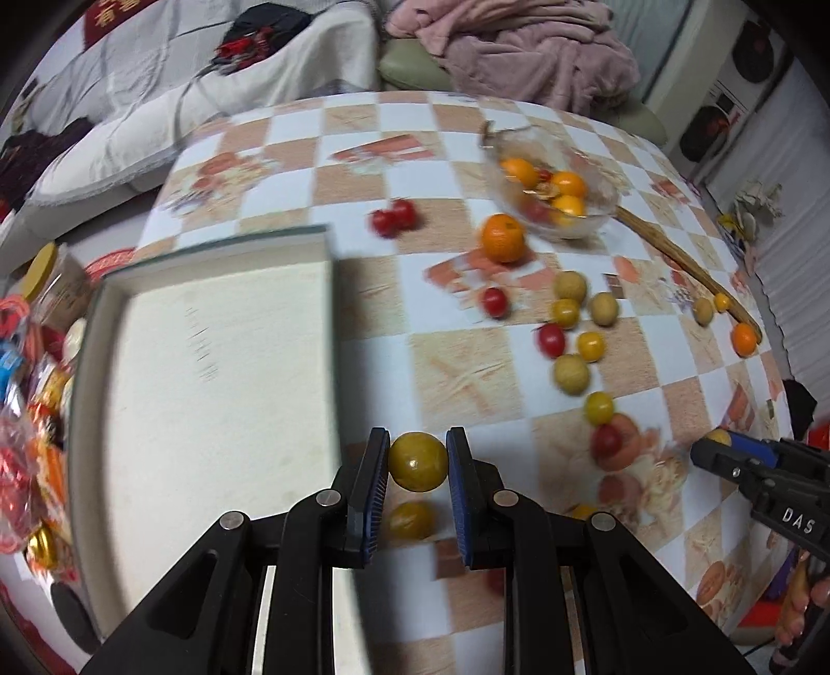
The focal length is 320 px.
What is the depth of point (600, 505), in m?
0.169
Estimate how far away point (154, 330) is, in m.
0.181
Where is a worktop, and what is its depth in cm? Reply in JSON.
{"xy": [467, 374], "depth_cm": 19.6}
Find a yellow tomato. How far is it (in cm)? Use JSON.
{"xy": [418, 462], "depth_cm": 10.8}
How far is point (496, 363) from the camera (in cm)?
20.0
